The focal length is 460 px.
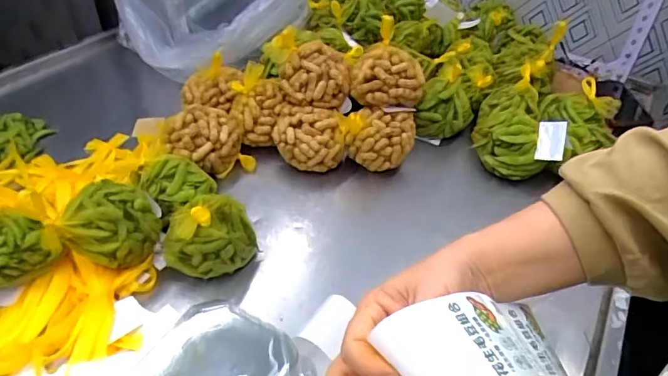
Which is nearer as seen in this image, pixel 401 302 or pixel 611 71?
pixel 401 302

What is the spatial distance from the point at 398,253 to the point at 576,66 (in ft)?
2.034

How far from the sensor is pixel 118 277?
1.753ft

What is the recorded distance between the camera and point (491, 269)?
0.330 m

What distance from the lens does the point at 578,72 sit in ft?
3.168

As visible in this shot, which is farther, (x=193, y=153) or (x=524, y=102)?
(x=524, y=102)

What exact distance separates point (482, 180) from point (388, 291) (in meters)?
0.479

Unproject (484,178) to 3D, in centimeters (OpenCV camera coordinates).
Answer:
(24.3, -1.6, 74.0)

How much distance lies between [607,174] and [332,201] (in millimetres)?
394

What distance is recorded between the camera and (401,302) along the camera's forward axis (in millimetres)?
306

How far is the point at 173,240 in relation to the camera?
0.533 metres

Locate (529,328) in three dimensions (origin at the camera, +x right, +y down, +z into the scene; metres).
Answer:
(0.142, 0.102, 0.333)

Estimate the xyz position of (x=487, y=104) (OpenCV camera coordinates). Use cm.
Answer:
(25.8, -14.0, 77.2)

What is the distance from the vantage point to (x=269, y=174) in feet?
2.332

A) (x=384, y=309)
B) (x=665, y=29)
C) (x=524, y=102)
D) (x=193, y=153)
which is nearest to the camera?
(x=384, y=309)

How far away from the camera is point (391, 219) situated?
2.224 ft

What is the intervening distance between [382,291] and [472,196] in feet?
1.468

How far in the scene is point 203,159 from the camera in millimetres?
664

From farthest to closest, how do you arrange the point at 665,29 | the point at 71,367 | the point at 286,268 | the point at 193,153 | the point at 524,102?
the point at 665,29, the point at 524,102, the point at 193,153, the point at 286,268, the point at 71,367

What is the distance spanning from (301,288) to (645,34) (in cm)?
82.4

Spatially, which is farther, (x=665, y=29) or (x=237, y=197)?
(x=665, y=29)

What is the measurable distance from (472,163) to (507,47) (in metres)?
0.311

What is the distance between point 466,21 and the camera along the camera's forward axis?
90.7cm
